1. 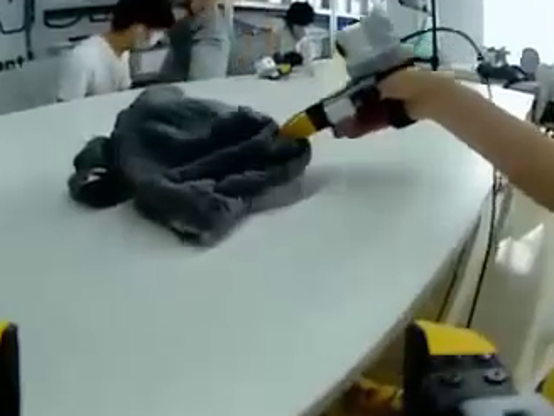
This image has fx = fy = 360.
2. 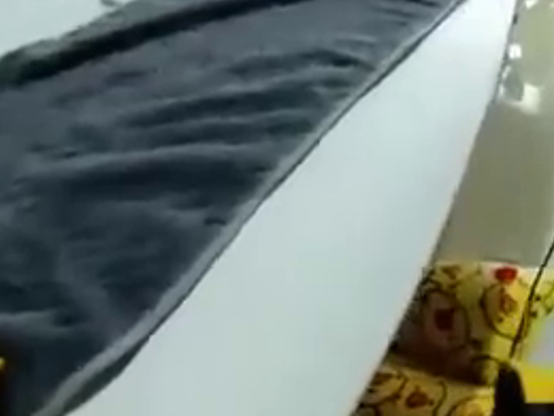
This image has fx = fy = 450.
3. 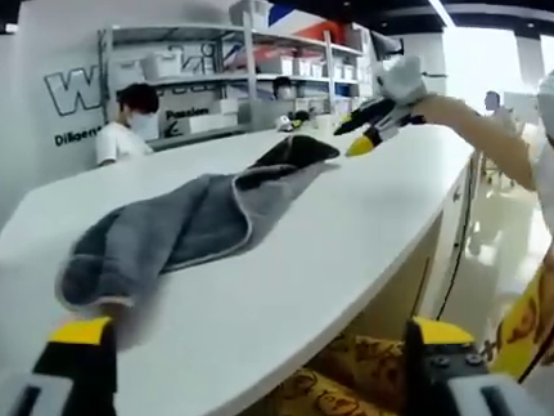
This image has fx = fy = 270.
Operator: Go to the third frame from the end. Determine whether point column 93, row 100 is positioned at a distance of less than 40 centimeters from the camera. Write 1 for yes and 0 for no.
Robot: 0
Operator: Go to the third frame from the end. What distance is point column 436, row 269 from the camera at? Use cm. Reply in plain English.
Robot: I'd estimate 27.2 centimeters.
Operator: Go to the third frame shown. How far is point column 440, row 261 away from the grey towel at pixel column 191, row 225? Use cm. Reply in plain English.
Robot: Best guess: 64.3 centimeters.
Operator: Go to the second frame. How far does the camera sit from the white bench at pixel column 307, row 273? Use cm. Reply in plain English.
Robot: Close to 21.1 centimeters.
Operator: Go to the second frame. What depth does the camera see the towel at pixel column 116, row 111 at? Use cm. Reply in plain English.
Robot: It's roughly 29.7 centimeters from the lens.
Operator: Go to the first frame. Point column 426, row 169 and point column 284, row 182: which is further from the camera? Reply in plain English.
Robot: That's point column 426, row 169.
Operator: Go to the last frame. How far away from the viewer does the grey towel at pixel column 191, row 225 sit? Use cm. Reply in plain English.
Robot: I'd estimate 38.3 centimeters.
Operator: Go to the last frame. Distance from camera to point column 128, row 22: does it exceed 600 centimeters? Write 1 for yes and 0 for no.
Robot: 0
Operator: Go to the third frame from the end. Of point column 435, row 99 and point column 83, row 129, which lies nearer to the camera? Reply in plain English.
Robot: Point column 435, row 99 is in front.
